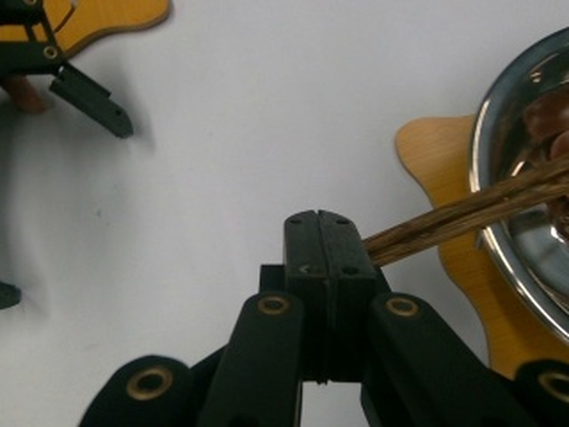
Distance of the point at (351, 136) from the lens? [inches] Leave out the unit.

7.7

Would you say the point at (283, 100) or the orange wooden coaster at (450, 258) is farther from the camera?

point at (283, 100)

Find the distance between the shiny metal bowl at (495, 241) and the camera. [inches] Leave out the unit.

4.9

Depth reading at the point at (267, 248)? [inches] Leave out the unit.

7.2

